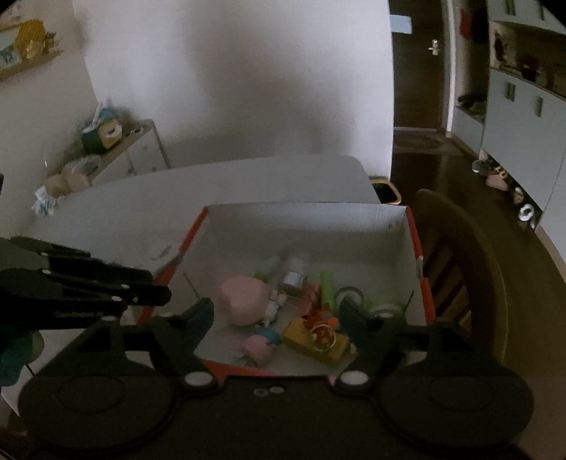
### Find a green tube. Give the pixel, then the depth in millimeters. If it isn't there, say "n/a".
<327, 285>, 322 millimetres

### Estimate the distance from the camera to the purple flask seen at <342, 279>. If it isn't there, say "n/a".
n/a

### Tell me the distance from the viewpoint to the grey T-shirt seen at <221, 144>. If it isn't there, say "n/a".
n/a

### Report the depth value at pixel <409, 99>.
2282 millimetres

